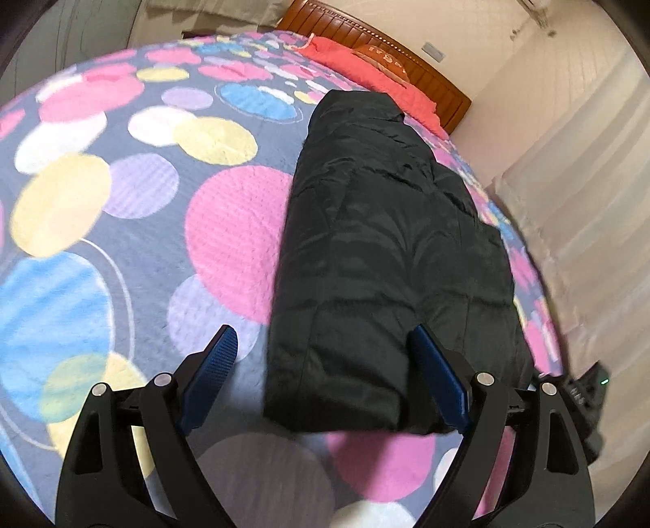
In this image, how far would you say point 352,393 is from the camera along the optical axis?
3.80 inches

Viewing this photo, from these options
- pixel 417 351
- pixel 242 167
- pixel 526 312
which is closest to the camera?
pixel 417 351

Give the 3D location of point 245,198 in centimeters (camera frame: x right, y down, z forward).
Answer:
(-7.1, -5.7, 20.9)

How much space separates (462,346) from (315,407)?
3.11 inches

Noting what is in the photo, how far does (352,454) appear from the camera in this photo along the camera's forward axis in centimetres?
13.1

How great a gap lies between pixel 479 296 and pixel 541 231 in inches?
35.94

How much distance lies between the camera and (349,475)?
0.119 meters

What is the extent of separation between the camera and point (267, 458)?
0.107 m

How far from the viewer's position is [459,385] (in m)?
0.066

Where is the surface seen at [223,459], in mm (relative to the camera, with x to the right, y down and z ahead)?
(-55, 105, 95)

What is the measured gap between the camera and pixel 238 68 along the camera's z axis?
0.421m

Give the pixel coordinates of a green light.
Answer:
(605, 381)

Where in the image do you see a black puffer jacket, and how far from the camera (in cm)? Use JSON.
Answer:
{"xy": [386, 244], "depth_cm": 13.4}

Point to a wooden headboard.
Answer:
(406, 53)

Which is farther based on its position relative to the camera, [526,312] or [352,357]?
[526,312]

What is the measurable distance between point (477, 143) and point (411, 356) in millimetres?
1640

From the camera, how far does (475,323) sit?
121 millimetres

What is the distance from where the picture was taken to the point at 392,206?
154 mm

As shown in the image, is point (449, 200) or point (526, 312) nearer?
point (449, 200)

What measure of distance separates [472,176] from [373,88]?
2.168 feet
